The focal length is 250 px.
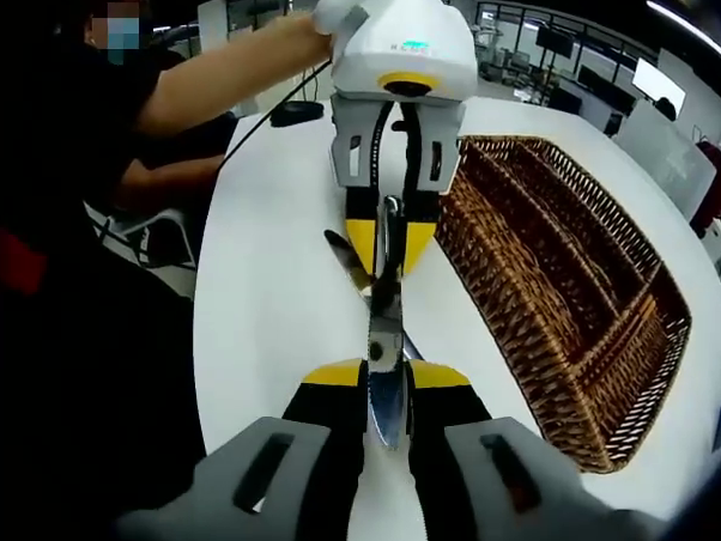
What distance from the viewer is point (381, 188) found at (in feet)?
0.886

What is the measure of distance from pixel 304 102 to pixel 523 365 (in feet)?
1.638

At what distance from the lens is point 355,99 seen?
0.135 metres

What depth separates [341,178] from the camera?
0.163 m

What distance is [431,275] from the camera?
204mm

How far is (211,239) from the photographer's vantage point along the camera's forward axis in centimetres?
23.5

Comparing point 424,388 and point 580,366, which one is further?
point 580,366

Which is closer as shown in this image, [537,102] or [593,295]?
[593,295]

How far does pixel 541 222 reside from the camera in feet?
0.601

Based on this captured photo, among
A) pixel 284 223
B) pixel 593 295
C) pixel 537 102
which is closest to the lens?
pixel 593 295

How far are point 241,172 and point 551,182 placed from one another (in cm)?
40.3

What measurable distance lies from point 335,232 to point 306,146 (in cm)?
18.9

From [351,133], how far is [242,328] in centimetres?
16.3

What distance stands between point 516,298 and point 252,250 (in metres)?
0.222

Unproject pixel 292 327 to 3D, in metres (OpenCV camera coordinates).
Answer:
(-0.050, 0.042, 0.181)

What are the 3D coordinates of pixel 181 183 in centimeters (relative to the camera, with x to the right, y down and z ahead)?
(-35.3, -15.9, 38.1)

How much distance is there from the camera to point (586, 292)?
0.146m

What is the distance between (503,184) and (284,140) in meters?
0.323

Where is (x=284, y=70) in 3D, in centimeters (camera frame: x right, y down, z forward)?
(-7.6, -18.3, 17.2)

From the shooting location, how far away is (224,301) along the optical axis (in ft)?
0.635

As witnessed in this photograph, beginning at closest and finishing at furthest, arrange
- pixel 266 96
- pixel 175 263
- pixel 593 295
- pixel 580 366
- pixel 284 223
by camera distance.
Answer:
pixel 580 366
pixel 593 295
pixel 284 223
pixel 175 263
pixel 266 96

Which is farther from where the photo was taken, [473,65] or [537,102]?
[537,102]

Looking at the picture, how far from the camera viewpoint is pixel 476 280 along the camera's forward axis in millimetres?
181
